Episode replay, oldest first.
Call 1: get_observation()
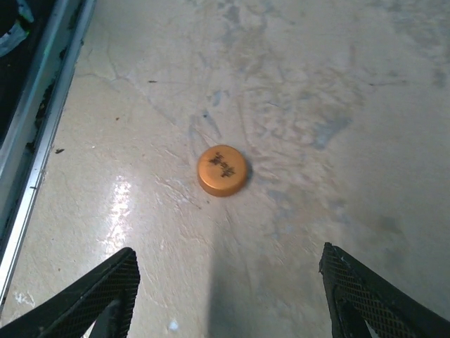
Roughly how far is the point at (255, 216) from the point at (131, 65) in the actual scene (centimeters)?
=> 14.1
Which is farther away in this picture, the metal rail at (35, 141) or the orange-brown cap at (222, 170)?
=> metal rail
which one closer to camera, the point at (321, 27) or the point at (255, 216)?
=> point at (255, 216)
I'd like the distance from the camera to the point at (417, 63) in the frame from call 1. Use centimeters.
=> 20.4
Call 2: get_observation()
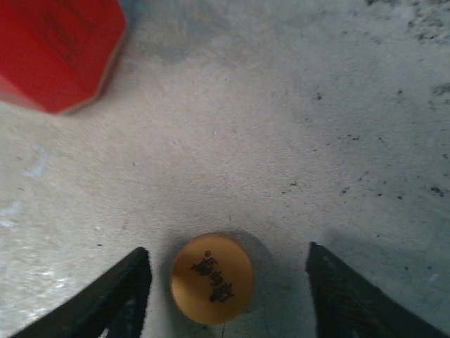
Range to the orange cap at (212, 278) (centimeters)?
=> 9.4
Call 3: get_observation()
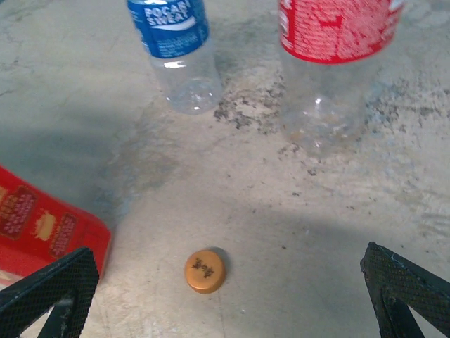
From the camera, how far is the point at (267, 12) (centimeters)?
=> 39.4
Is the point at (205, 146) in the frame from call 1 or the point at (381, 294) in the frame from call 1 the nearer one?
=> point at (381, 294) in the frame from call 1
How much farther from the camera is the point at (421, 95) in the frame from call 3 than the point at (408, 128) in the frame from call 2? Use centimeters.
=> 15.0
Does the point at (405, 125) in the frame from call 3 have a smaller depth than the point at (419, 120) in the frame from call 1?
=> No.
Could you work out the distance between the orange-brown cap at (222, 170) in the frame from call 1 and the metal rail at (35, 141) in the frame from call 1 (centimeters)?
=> 13.5
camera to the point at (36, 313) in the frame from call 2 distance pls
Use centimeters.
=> 10.2
